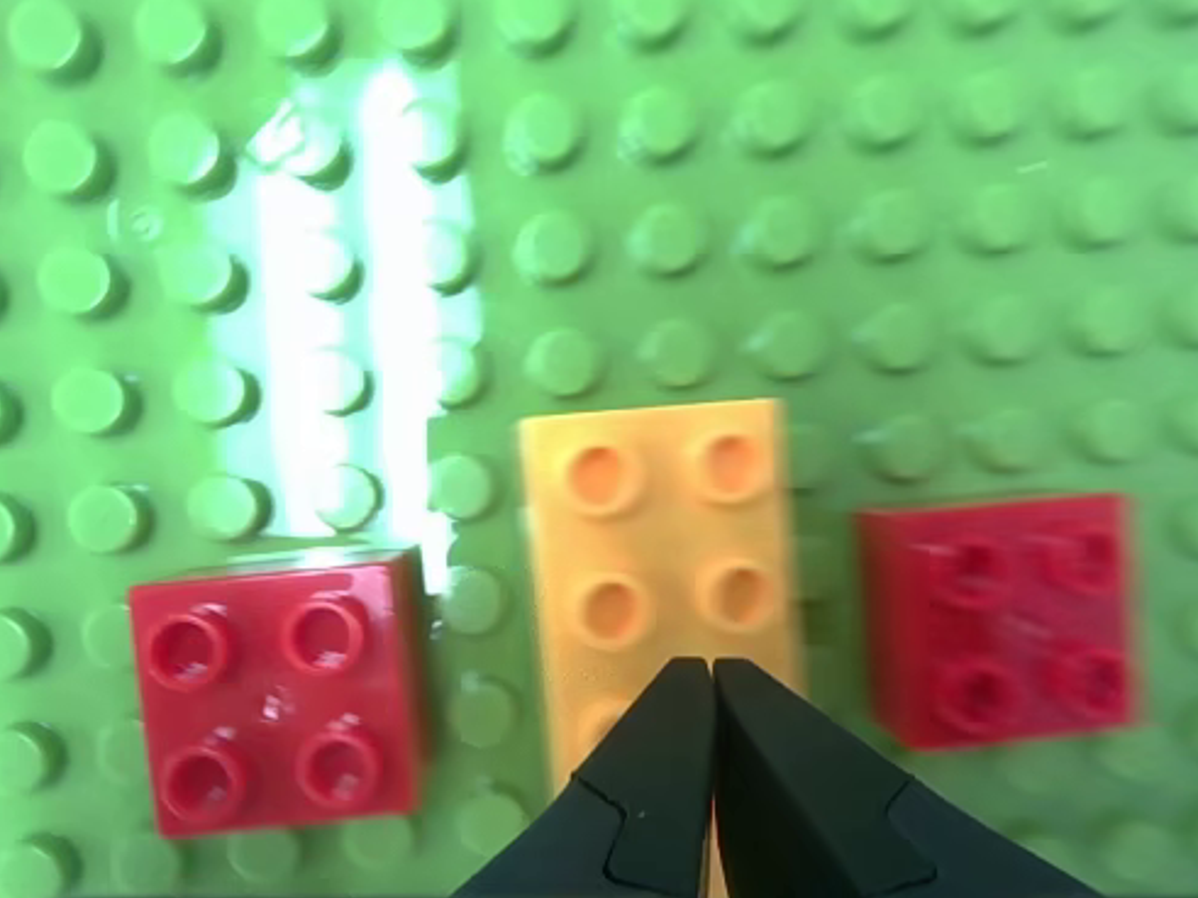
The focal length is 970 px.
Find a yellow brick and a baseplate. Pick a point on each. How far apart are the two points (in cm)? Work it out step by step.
Yellow brick: at (657, 503), depth ≈ 11.8 cm
Baseplate: at (203, 215), depth ≈ 13.2 cm
Difference in the image plane ≈ 7.4 cm
Depth difference = 13.2 − 11.8 = 1.4 cm
Distance = √(difference in the image plane² + depth difference²) = √(7.4² + 1.4²) = 7.5 cm
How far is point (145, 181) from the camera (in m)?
0.131
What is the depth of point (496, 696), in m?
0.138
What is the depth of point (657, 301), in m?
0.137
